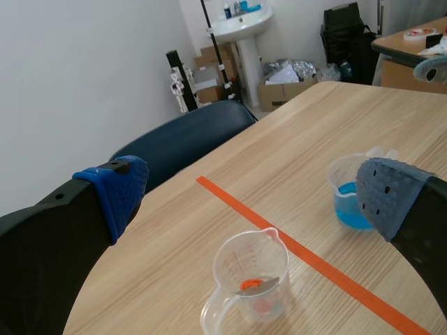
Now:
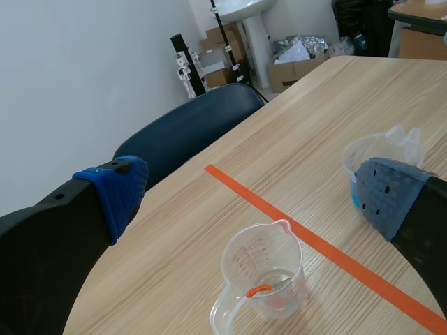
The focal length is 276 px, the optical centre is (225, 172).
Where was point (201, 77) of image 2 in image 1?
[194, 92]
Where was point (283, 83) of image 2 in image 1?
[272, 103]
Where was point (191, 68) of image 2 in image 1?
[185, 84]
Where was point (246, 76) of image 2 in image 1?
[237, 94]
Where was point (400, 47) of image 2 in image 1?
[382, 76]
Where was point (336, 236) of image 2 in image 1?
[320, 246]
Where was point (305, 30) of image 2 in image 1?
[295, 55]
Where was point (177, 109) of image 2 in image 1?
[172, 122]
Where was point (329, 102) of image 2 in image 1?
[316, 123]
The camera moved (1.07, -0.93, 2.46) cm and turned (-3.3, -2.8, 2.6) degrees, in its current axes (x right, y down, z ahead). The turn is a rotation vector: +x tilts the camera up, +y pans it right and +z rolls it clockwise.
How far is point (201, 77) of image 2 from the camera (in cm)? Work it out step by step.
Same point in image 1: (194, 92)
Lens distortion: small
With the camera's turn undone = (194, 92) rotated by (3.3, 2.8, -2.6) degrees = (203, 76)
Disparity in x = 203 - 201 = 2 px, too small to triangulate
Depth: about 208.7 cm
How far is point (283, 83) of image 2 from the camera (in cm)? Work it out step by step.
Same point in image 1: (272, 103)
Lens distortion: small
With the camera's turn undone = (272, 103) rotated by (3.3, 2.8, -2.6) degrees = (283, 83)
Disparity in x = 283 - 283 = 0 px, too small to triangulate
Depth: about 239.4 cm
